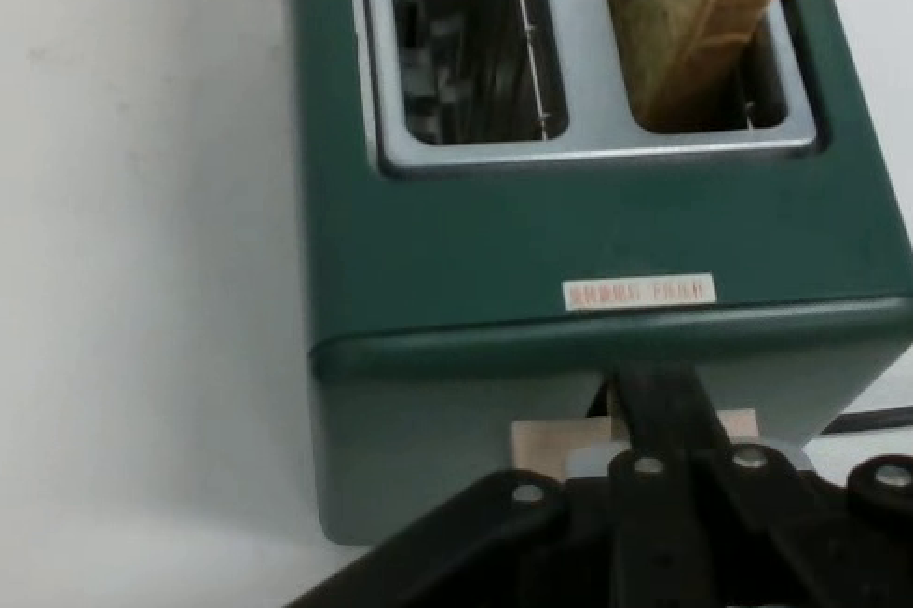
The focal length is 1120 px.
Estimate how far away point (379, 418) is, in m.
0.231
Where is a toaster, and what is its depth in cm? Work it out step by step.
Location: (515, 243)
Opposite edges: (302, 199), (884, 166)
Size in the image = √((884 − 302)² + (199 − 166)²) = 583 px
Physical size ≈ 12.1 cm
Depth = focal length × physical size ÷ size in the image = 1120 × 12.1 ÷ 583 = 23.2 cm
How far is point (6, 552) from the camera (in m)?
0.339
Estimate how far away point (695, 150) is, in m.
0.233
